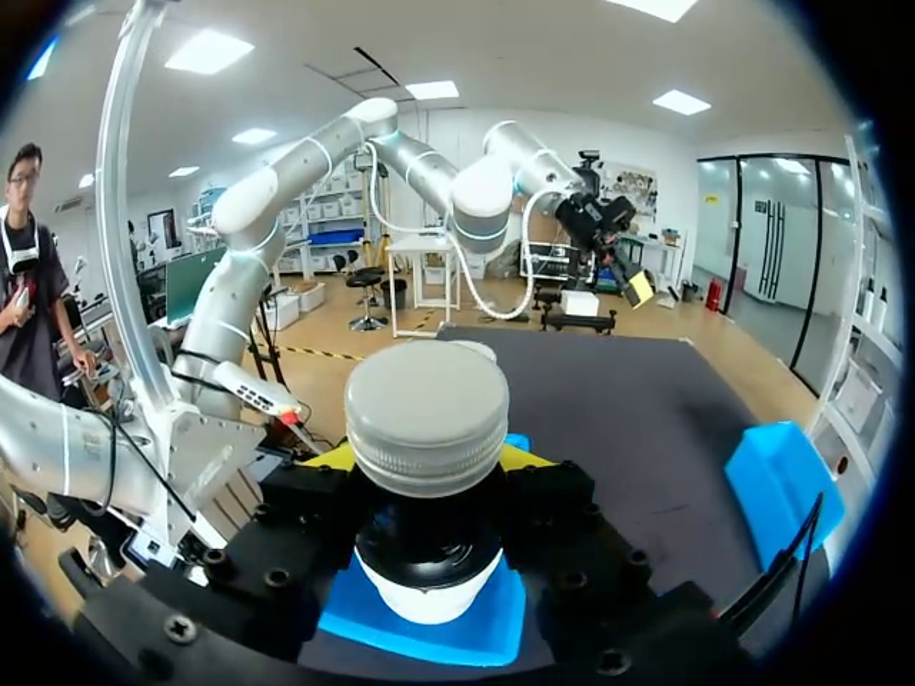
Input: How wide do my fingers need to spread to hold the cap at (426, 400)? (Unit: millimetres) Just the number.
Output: 41
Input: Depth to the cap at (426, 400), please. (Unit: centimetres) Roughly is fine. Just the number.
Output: 8
